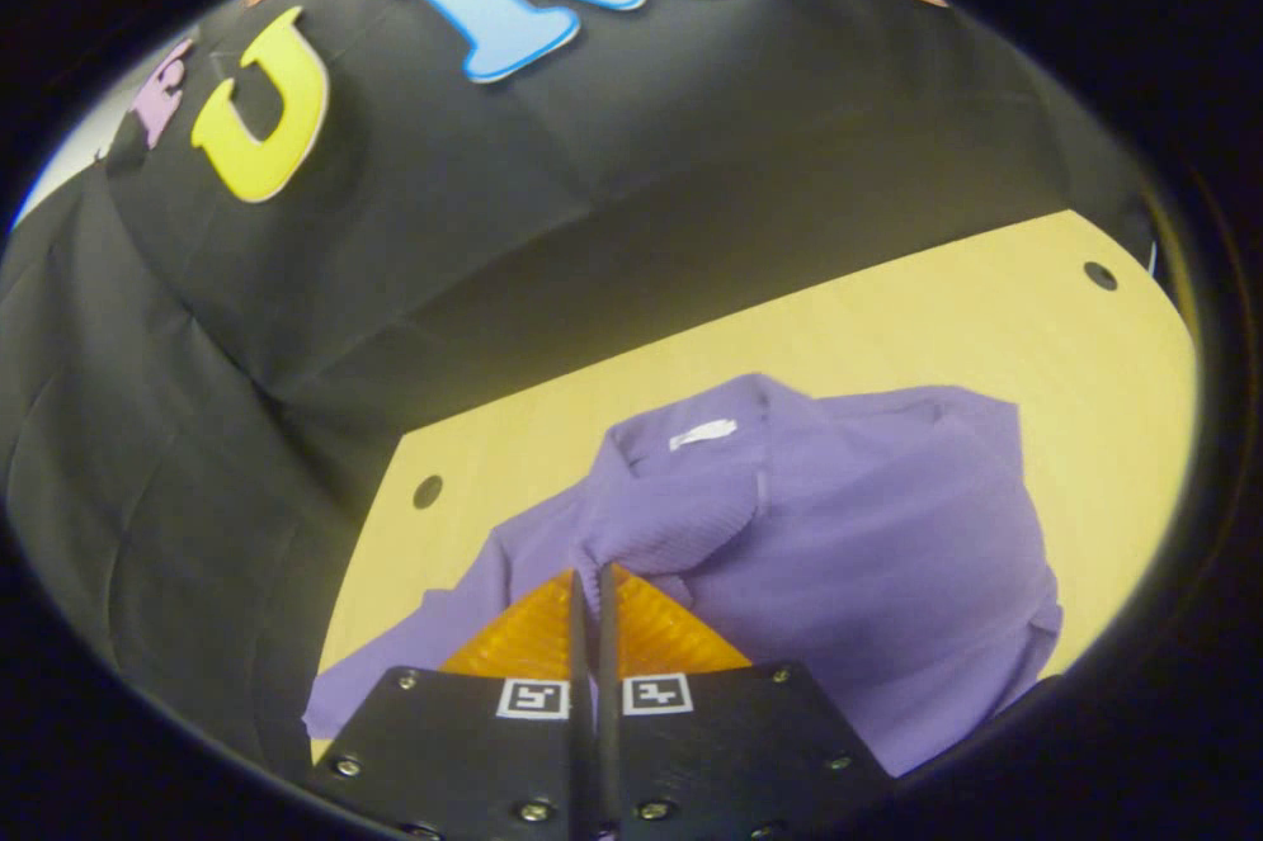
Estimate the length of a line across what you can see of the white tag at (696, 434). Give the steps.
Real size ≈ 6.1 cm
Endpoints: (668, 442), (737, 423)
Size in the image = √((737 − 668)² + (442 − 423)²) = 72 px
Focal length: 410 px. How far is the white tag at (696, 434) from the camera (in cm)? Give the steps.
Depth = focal length × real size / size in the image = 410 × 6.1 / 72 = 34.7 cm
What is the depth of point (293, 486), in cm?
76.8
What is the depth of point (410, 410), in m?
0.648
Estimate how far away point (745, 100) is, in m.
0.246
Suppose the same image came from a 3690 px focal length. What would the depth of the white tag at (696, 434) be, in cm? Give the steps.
Depth = focal length × real size / size in the image = 3690 × 6.1 / 72 = 312.6 cm
